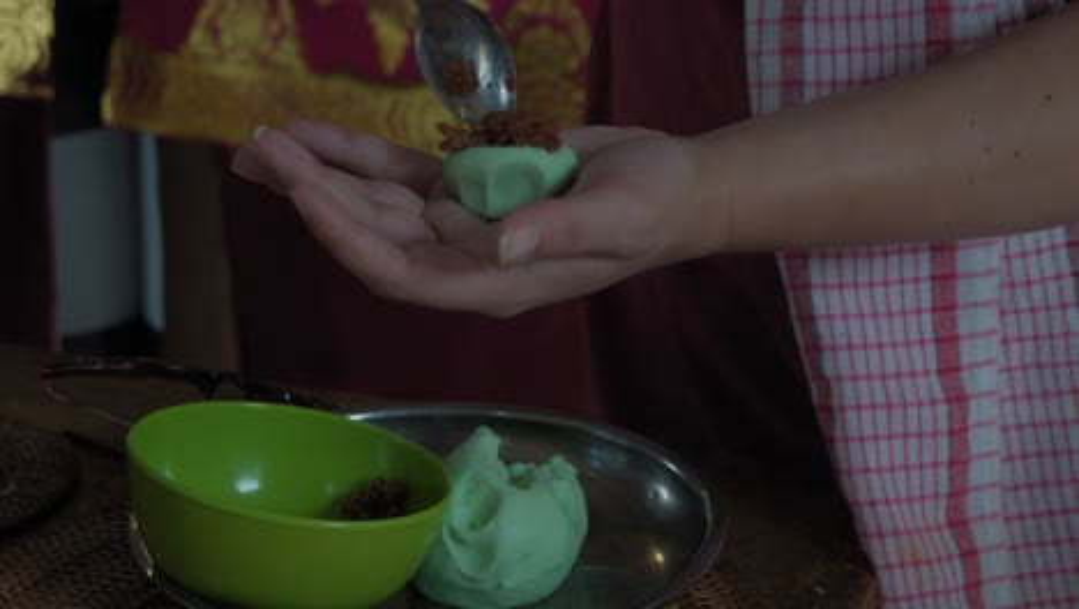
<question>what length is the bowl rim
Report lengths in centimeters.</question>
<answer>It's 11.1 centimetres long.</answer>
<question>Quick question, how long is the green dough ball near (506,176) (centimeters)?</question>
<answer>It comes to about 5.1 centimetres.</answer>
